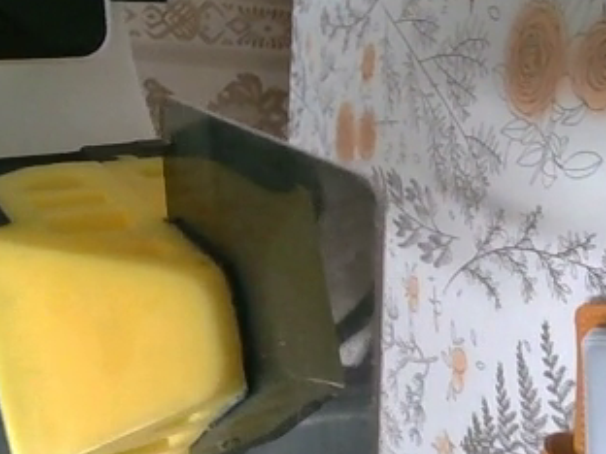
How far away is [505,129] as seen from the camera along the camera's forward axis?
0.924ft

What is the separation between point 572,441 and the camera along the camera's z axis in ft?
0.748

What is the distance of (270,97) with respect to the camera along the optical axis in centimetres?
66.5

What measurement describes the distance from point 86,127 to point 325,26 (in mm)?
363

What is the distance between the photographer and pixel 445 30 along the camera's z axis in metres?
0.334

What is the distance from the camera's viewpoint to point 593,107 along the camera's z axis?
0.229m

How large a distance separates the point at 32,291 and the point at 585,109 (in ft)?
0.612

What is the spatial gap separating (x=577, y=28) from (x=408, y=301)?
0.571 ft

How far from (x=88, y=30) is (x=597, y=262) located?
15.5cm

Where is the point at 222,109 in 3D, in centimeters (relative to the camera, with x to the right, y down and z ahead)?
(-6.4, -9.5, 66.1)

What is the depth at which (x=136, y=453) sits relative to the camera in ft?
0.347

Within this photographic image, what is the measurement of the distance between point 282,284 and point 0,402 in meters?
0.044

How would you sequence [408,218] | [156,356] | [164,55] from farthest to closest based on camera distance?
[164,55], [408,218], [156,356]

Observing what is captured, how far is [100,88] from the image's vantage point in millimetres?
169

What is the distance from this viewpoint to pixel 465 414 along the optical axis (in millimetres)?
314

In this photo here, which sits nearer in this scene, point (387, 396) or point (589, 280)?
point (589, 280)

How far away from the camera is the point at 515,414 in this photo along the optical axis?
27.3cm

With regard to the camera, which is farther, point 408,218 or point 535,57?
point 408,218

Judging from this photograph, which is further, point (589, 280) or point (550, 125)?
point (550, 125)

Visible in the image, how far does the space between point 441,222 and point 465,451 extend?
3.99 inches

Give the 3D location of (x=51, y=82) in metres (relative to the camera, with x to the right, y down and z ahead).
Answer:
(-0.049, -0.028, 0.163)

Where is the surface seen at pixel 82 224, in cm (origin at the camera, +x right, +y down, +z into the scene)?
(-2.9, 0.0, 10.7)

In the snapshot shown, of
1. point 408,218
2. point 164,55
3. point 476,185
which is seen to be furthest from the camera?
point 164,55
